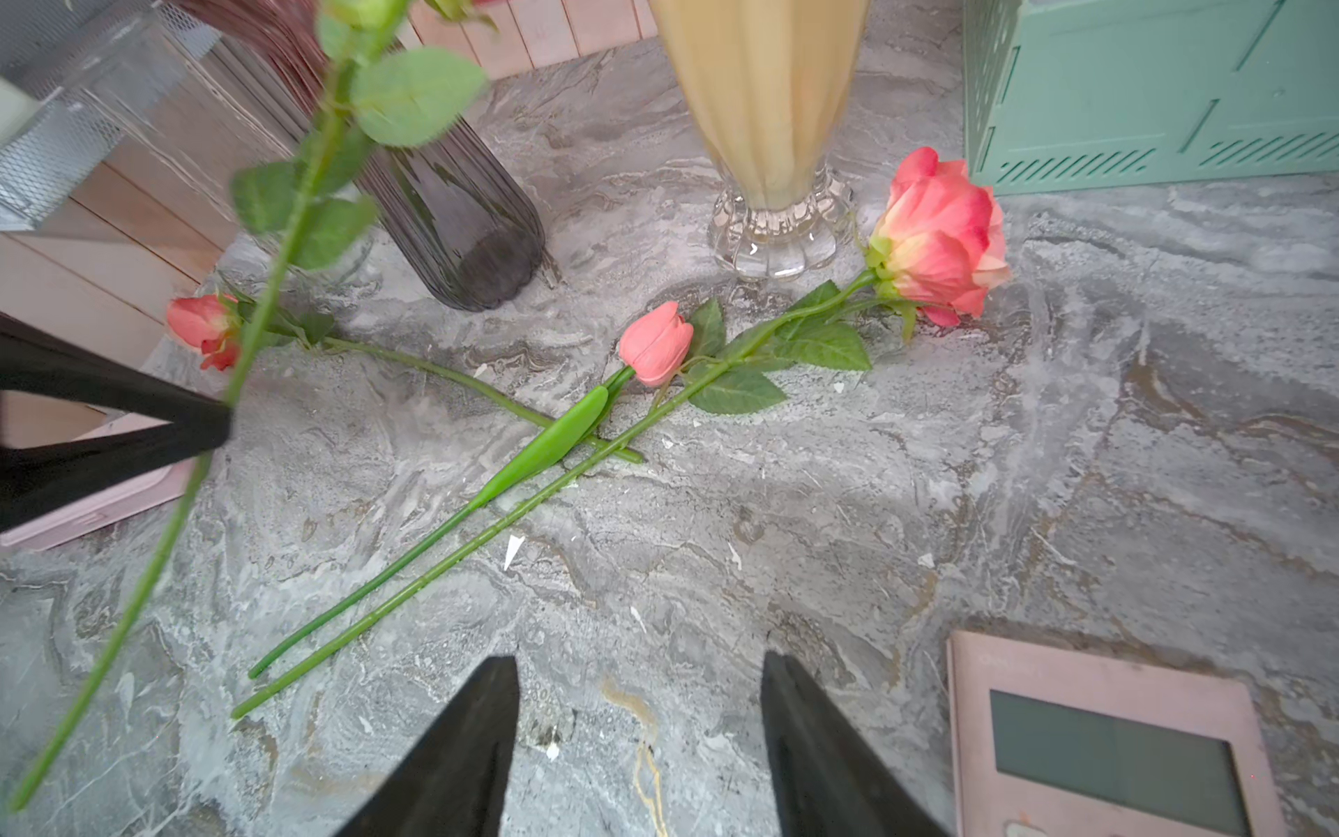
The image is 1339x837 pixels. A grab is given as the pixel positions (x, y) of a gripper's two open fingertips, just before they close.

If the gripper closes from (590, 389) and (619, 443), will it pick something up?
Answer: No

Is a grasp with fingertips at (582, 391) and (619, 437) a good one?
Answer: No

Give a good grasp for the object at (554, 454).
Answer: [[497, 453], [525, 522]]

